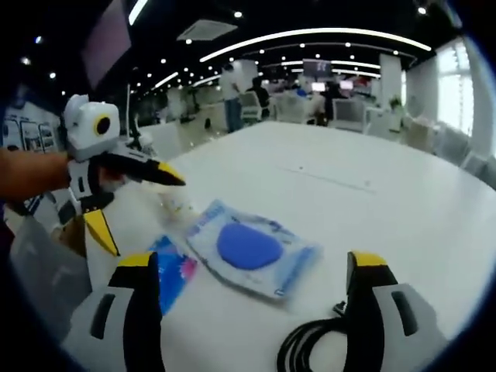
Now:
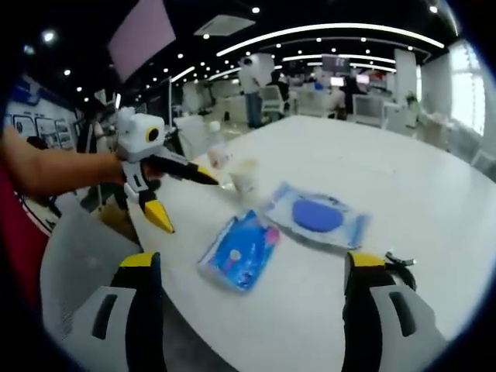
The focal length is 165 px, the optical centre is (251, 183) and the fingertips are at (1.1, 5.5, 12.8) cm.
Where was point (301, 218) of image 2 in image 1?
[224, 250]
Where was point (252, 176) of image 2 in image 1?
[176, 194]
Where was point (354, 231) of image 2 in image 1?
[289, 273]
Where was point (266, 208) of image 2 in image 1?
[190, 232]
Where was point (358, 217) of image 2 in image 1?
[302, 251]
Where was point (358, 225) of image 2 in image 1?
[298, 264]
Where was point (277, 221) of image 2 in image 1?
[197, 250]
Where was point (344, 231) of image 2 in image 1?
[275, 272]
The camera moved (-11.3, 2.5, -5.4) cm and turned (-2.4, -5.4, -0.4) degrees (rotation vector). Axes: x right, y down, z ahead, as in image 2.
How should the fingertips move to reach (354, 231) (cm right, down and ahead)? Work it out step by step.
Match in image 1: (289, 273)
Lens distortion: too large to triangulate
Depth by eye ≈ 24.4 cm
Right of the camera ≈ 18.4 cm
Down from the camera ≈ 8.6 cm
Offset = (right, down, depth) - fingertips = (18.4, 8.6, 24.4) - (1.1, 5.5, 12.8) = (17.3, 3.1, 11.6) cm
Between the fingers? no
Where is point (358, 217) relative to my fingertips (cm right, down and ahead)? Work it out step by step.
Match in image 1: (302, 251)
Lens distortion: too large to triangulate
Depth by eye ≈ 26.9 cm
Right of the camera ≈ 20.9 cm
Down from the camera ≈ 6.7 cm
Offset = (right, down, depth) - fingertips = (20.9, 6.7, 26.9) - (1.1, 5.5, 12.8) = (19.8, 1.2, 14.1) cm
Between the fingers? no
